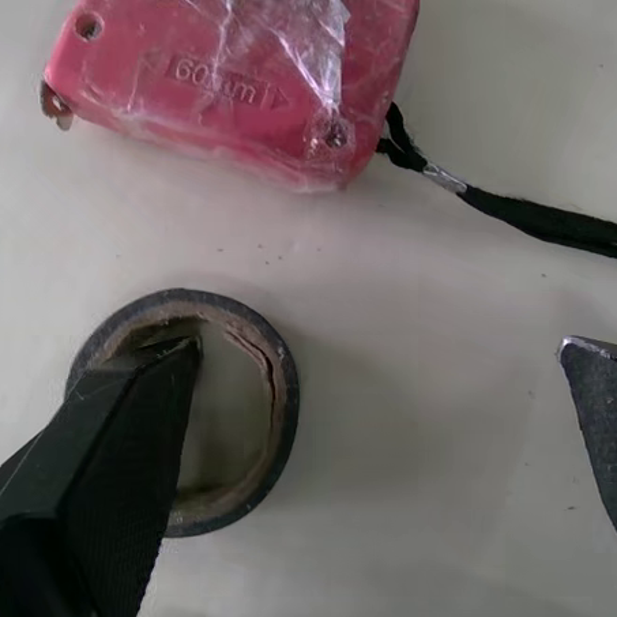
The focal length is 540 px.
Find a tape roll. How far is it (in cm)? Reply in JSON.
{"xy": [282, 398], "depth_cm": 10.1}
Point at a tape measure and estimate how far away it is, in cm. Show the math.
Position in the image: (229, 68)
Edge pixels: (48, 88), (395, 88)
Apparent size = 395 - 48 = 347 px
Actual size ≈ 6.3 cm
Distance = focal length · actual size / apparent size = 540 · 6.3 / 347 = 9.8 cm
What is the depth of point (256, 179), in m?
0.108
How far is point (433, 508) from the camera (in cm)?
10.2
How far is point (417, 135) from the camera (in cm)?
11.1
